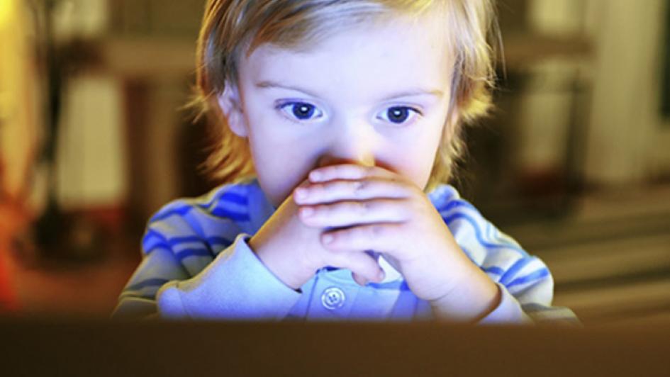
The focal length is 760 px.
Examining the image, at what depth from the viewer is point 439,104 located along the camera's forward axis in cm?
57

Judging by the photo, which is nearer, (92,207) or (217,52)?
(217,52)

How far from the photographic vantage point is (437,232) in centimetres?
49

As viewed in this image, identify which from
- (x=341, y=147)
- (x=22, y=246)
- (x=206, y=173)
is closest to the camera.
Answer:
(x=341, y=147)

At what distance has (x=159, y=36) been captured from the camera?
95.7 inches

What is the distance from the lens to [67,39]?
2.62 m

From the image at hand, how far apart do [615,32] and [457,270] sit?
3273 mm

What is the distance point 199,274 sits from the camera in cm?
55

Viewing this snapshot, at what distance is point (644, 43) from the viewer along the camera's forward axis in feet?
11.5

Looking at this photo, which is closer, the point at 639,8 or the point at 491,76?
the point at 491,76

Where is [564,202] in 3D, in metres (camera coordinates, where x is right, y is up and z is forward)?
(0.93, -0.06, 3.09)

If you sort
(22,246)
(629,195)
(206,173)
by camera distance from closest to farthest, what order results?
1. (206,173)
2. (22,246)
3. (629,195)

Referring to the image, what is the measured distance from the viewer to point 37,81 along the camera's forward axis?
107 inches

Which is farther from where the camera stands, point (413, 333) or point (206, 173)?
point (206, 173)

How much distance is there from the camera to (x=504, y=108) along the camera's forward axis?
340 centimetres

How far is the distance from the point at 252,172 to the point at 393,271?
23 centimetres

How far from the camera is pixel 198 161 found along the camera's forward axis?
2520 mm

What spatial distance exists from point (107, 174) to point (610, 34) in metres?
2.30

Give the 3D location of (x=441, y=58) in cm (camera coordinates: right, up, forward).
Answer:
(8, 10, 56)

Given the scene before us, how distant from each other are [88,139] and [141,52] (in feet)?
2.49

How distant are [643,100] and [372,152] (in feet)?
11.0

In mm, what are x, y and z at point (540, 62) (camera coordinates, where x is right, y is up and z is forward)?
(810, 498, 2980)

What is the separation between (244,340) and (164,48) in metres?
2.23
